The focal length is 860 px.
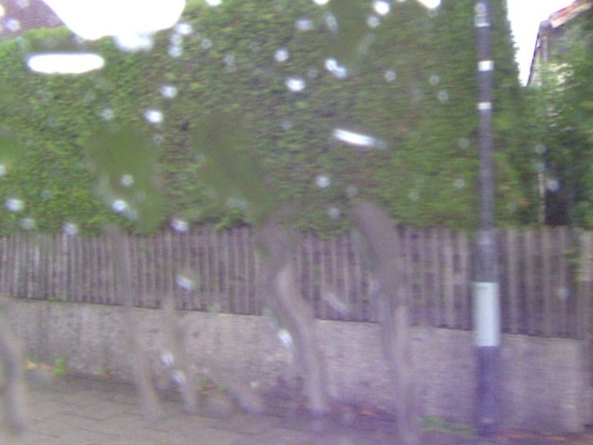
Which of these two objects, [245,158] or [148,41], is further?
[148,41]

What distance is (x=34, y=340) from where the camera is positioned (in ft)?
23.6

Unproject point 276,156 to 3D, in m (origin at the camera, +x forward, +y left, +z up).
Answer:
(5.57, 0.12, 0.40)

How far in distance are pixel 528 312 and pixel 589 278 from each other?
41 centimetres

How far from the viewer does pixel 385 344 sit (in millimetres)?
5190

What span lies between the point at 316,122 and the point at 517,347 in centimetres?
179

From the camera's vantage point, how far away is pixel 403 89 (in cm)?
493

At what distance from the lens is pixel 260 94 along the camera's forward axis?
5.59 m

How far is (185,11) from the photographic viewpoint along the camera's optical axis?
20.4ft

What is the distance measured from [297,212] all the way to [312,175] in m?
0.27

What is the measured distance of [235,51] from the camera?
576 cm

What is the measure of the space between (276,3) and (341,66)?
75 cm

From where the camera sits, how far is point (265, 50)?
559cm

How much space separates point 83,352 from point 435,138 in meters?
3.38

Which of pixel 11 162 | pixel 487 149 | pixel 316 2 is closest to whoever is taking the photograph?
pixel 487 149

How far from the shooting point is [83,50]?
22.3 ft

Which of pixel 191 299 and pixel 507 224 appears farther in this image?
pixel 191 299

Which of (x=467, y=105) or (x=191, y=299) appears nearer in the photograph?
(x=467, y=105)

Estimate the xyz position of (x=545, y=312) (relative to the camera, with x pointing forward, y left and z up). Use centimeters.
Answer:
(467, -137, -48)

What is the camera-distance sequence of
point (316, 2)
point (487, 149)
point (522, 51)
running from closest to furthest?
point (487, 149)
point (316, 2)
point (522, 51)

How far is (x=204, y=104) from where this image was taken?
233 inches

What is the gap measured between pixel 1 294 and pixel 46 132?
149cm

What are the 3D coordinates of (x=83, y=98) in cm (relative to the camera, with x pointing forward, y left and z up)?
(674, 163, 92)
